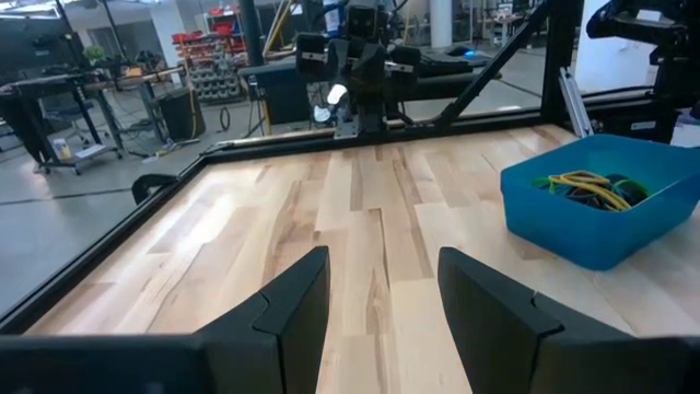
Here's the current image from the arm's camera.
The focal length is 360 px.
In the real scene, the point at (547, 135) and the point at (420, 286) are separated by 32.4 centimetres, point to point.
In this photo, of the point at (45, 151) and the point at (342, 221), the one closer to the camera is the point at (342, 221).
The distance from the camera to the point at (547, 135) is 47.1 centimetres.
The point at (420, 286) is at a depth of 27.5 centimetres.
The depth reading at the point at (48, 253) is 192.2 centimetres.
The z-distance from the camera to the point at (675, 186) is 27.3 centimetres.
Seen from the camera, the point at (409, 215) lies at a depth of 35.7 centimetres.
